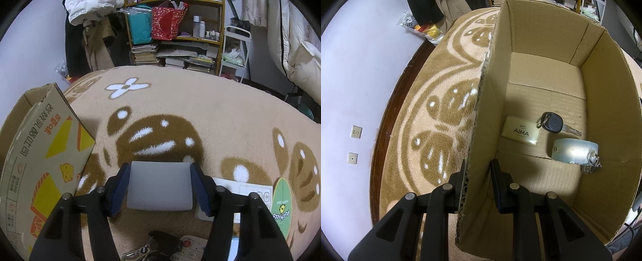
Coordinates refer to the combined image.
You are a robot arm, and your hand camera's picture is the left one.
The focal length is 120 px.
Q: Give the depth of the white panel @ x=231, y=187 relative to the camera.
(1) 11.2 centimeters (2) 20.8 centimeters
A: (1) 11.2 centimeters
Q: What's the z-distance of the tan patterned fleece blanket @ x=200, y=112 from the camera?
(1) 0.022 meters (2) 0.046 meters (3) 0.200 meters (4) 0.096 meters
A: (3) 0.200 meters
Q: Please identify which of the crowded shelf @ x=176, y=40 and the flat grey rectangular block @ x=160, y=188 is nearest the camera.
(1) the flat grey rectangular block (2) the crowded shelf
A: (1) the flat grey rectangular block
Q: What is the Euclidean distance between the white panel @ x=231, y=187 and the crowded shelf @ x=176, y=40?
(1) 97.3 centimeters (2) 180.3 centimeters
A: (1) 97.3 centimeters
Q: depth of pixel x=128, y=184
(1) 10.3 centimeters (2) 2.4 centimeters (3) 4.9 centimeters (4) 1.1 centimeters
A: (1) 10.3 centimeters
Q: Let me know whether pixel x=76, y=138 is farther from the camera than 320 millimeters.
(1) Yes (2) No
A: (2) No
